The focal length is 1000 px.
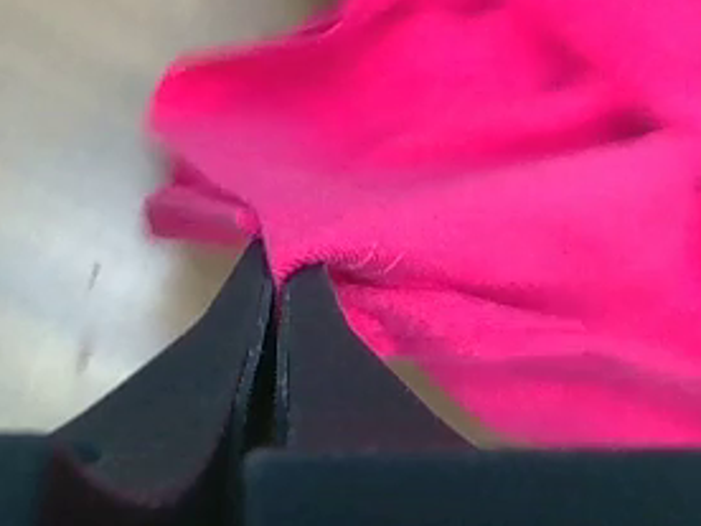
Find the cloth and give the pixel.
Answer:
(651, 158)

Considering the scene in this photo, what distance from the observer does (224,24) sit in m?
0.36

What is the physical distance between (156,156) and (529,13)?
14.2 cm

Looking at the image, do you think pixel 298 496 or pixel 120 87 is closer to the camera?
pixel 298 496

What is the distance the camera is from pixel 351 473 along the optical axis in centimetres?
3.5

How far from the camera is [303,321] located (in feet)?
0.37

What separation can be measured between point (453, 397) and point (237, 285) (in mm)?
205

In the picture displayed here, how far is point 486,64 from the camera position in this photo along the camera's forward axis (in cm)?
34.4

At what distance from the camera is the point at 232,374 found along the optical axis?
0.313 feet

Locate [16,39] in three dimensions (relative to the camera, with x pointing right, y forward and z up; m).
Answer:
(-0.120, 0.345, 0.080)

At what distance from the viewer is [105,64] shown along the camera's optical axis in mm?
350

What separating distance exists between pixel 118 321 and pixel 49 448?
1.007ft

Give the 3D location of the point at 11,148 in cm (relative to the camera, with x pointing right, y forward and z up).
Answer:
(-11.8, 33.9, 4.0)

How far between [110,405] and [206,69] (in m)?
0.25

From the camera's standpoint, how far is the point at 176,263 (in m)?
0.34

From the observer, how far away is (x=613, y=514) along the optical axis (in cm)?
3.4

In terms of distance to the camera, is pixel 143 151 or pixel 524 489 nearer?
pixel 524 489
